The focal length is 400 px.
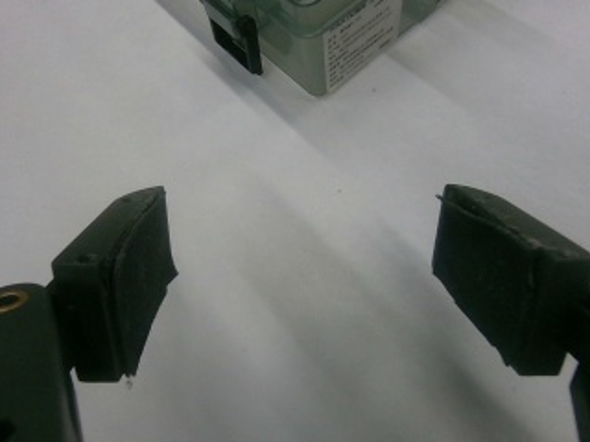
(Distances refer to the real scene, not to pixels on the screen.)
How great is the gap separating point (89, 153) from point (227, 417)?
112 mm

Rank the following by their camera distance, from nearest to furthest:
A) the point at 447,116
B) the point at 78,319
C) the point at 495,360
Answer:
the point at 78,319
the point at 495,360
the point at 447,116

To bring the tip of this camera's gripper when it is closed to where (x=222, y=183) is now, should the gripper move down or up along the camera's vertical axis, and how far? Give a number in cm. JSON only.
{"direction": "up", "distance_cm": 2.0}

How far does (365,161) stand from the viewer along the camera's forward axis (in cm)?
13.8

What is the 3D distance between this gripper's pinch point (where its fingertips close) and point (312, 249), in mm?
16

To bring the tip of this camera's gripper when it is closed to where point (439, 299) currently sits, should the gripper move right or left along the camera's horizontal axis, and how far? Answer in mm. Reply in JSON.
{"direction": "right", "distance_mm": 39}

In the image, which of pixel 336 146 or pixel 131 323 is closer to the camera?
pixel 131 323

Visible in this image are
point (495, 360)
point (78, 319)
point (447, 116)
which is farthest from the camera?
point (447, 116)

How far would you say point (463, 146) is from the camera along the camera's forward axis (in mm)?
136

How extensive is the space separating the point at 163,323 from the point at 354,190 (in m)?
0.076

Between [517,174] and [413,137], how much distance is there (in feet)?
0.111

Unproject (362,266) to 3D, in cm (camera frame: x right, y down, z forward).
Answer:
(2.1, 1.4, 12.5)

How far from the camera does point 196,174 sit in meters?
0.145

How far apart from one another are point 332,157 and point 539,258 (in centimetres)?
8.1

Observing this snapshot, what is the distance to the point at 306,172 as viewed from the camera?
0.458 feet

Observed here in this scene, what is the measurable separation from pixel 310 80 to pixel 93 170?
0.294 ft

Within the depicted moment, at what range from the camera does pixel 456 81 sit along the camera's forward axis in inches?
5.74

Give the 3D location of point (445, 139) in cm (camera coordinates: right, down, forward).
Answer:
(5.1, -2.8, 13.8)

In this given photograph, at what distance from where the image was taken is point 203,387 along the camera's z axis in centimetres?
11.6

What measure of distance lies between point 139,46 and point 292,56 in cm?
7.9

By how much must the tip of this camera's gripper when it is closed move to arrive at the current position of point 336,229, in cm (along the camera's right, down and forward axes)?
(1.0, -0.4, 1.8)

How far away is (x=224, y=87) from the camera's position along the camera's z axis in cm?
15.8

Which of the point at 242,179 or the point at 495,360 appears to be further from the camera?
the point at 242,179

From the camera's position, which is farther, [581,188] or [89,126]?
[89,126]

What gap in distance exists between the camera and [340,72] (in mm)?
143

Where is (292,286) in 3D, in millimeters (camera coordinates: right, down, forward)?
(-1, 20, 125)

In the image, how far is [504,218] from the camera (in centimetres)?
8.1
